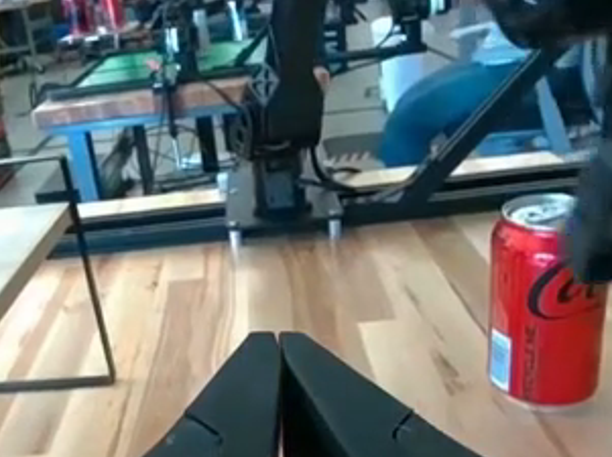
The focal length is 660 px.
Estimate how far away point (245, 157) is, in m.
0.702
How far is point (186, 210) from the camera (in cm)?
78.0
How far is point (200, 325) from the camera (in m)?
0.567
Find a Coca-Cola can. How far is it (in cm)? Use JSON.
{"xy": [547, 309], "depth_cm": 37.8}
